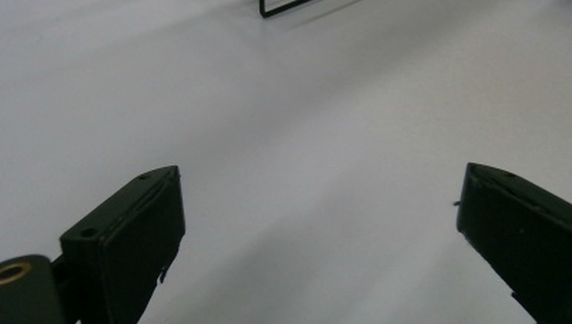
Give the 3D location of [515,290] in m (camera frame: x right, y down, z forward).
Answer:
(0.055, 0.031, 0.074)

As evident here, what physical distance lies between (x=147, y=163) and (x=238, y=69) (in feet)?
0.303

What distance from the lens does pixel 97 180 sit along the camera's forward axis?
16.2 centimetres

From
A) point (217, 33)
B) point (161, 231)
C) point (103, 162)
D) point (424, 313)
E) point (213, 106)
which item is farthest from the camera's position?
point (217, 33)

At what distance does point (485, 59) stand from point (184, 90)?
0.748 feet

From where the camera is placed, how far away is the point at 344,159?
0.581ft

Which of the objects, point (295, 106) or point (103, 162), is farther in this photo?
point (295, 106)

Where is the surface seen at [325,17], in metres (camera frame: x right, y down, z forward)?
(0.034, -0.123, 0.262)

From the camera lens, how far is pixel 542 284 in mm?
67

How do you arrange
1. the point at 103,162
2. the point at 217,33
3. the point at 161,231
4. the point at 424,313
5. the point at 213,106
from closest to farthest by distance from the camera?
1. the point at 161,231
2. the point at 424,313
3. the point at 103,162
4. the point at 213,106
5. the point at 217,33

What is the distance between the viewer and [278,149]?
179mm

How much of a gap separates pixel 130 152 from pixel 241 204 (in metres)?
0.072

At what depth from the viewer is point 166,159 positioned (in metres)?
0.171

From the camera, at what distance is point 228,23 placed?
0.250 metres

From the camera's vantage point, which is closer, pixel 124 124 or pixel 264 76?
pixel 124 124

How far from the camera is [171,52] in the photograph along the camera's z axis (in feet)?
0.738

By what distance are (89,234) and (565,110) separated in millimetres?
279

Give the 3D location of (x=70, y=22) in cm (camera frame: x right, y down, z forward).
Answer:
(-16.8, -10.9, 24.1)

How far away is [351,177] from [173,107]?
0.385ft

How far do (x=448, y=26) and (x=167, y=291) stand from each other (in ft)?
0.949

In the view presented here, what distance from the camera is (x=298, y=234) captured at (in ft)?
0.492

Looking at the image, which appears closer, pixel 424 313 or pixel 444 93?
pixel 424 313

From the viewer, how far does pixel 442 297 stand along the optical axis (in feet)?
0.446
